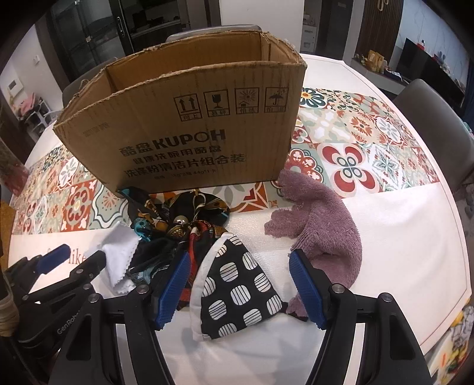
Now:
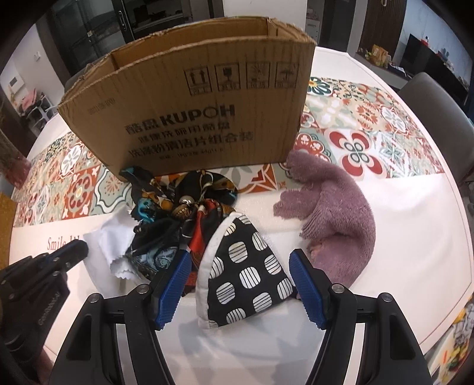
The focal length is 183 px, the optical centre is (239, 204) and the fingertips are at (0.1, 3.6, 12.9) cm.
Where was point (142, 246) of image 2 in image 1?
[140, 264]
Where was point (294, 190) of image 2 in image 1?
[284, 209]
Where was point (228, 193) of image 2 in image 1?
[220, 213]
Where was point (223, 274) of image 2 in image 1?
[215, 293]
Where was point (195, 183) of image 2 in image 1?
[189, 204]
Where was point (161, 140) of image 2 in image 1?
[155, 161]
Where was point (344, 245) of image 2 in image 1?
[332, 264]
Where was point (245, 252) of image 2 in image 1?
[236, 272]
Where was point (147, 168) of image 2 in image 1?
[143, 188]
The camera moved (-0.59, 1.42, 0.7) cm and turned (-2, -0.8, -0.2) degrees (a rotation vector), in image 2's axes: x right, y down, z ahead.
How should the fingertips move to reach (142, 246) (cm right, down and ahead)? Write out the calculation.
Same point in image 1: (140, 264)
Lens distortion: too large to triangulate
Estimated depth ≈ 14.3 cm
Right of the camera ≈ -8.6 cm
Down from the camera ≈ 3.8 cm
From the fingertips = (right, down, depth) - fingertips = (-8.6, 3.8, 14.3) - (0.1, 3.6, 12.9) = (-8.7, 0.2, 1.4) cm
Is that point where the fingertips would close? no
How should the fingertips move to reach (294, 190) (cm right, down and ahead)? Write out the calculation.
Same point in image 1: (284, 209)
Lens distortion: small
With the camera's turn undone = (284, 209) rotated by (2, 0.8, 0.2) degrees = (287, 203)
Disparity in y = 203 - 190 = 13 px
Pixels from centre = 203 - 204 = -1 px
Depth = (focal length * move down - pixels from centre * move ahead) / disparity = (183 * 1.42 - (-1) * 0.7) / 13 = (259.86 - (-0.7)) / 13 = 260.56 / 13 = 20.0 cm
Right of the camera ≈ 6.2 cm
Down from the camera ≈ -1.6 cm
From the fingertips = (right, down, depth) - fingertips = (6.2, -1.6, 20.0) - (0.1, 3.6, 12.9) = (6.1, -5.2, 7.1) cm
Is that point where the fingertips would close? no
